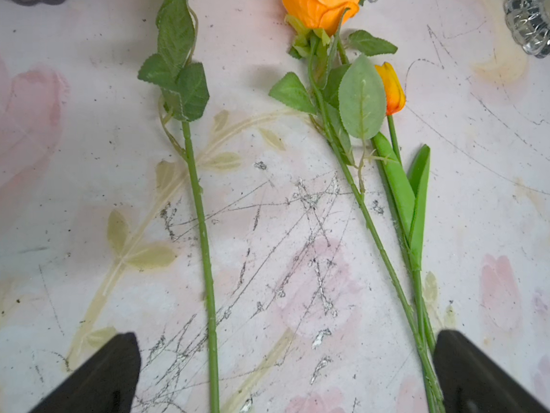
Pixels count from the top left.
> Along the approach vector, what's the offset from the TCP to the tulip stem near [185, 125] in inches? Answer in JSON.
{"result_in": 6.1}
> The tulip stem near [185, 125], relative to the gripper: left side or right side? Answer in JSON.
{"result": "left"}
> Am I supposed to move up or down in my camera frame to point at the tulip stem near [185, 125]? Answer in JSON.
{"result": "up"}
